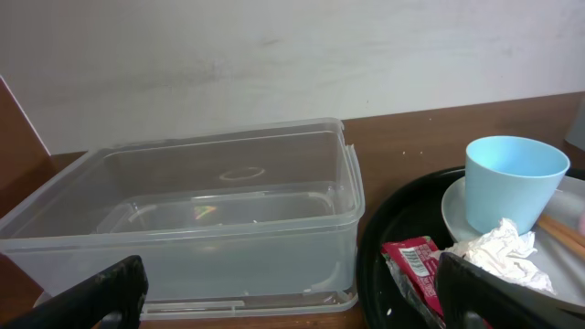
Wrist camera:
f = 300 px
1. Which side of the image, left or right, is farther from the chopstick near (569, 238)?
left
2. If a marble started at the plate near (555, 260) and rolled straight toward the right edge of the photo, would it cross the photo's centre line?
no
3. To get the plate near (555, 260) out of the picture by the shortest sideways route, do I slide it left or right?
right
4. To get the chopstick near (569, 238) out of the picture by the shortest sideways route, do I slide it right or left?
right
